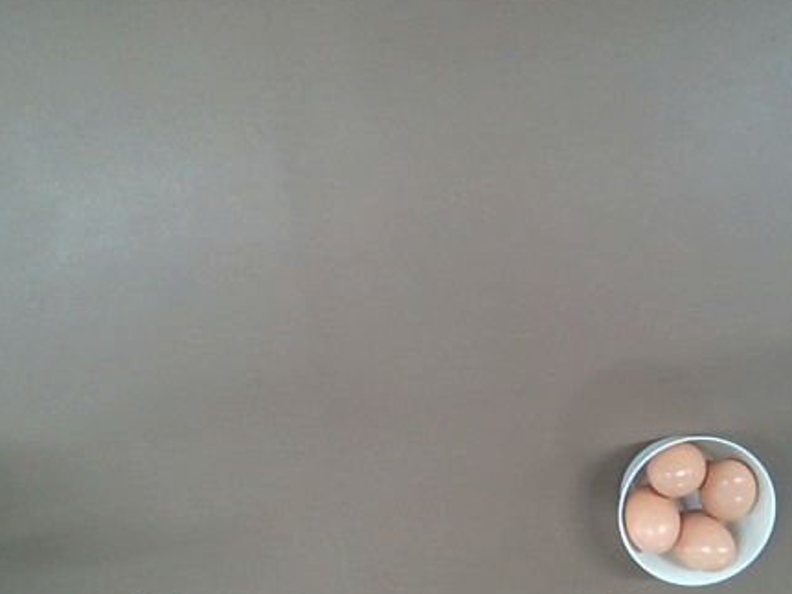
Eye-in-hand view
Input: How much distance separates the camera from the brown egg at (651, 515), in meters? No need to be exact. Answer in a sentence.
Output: The camera is separated from the brown egg at (651, 515) by 0.53 m.
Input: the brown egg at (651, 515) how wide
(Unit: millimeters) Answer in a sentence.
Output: From the image, the width of the brown egg at (651, 515) is estimated at 39 mm.
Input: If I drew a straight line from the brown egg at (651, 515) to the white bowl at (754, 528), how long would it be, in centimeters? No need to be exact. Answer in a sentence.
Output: The distance separating the brown egg at (651, 515) and the white bowl at (754, 528) is roughly 8 cm.
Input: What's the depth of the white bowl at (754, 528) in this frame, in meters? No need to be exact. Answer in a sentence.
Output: In camera coordinates, the white bowl at (754, 528) has a depth of 0.54 m.
